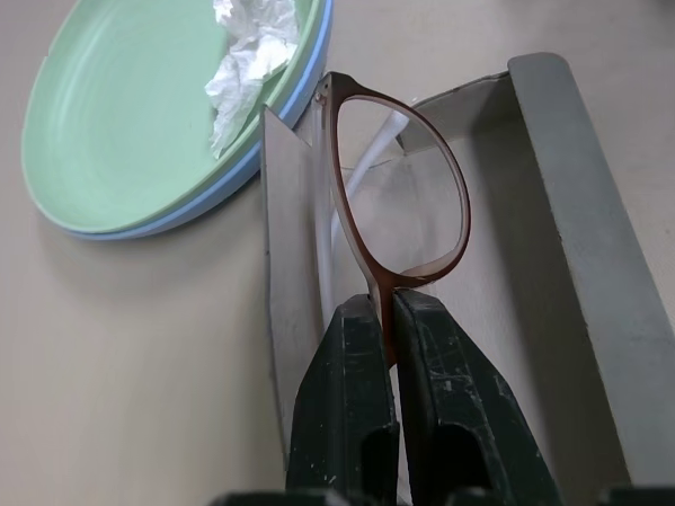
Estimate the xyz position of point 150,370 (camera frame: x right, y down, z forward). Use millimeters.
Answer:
(-76, 48, 179)

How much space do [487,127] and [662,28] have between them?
61mm

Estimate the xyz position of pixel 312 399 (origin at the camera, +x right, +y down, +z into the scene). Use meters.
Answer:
(-0.004, 0.022, 0.066)

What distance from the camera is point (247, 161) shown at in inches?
6.80

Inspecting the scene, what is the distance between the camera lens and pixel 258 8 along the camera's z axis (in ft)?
0.665

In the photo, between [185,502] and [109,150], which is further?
[109,150]

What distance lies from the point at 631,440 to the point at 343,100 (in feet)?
0.352

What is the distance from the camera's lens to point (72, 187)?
0.233 metres

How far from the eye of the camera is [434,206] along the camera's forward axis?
14.9cm

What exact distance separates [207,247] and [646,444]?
15.7cm

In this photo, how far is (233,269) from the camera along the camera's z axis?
0.579 feet

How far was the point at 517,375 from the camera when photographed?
0.125m

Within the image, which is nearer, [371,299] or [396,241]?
[371,299]

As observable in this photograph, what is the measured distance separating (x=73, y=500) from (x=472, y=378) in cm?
18.6

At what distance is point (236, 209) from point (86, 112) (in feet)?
0.480

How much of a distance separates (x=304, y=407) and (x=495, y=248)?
0.094 m

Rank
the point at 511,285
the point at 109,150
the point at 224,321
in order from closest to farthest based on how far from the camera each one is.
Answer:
1. the point at 511,285
2. the point at 224,321
3. the point at 109,150

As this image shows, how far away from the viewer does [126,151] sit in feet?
0.773

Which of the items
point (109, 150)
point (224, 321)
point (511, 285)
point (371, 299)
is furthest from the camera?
point (109, 150)

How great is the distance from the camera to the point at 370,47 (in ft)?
0.593

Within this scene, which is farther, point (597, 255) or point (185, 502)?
point (185, 502)

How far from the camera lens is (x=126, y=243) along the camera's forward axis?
20.5 cm

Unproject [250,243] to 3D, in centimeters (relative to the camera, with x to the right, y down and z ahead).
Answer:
(-3.4, -0.4, 17.6)
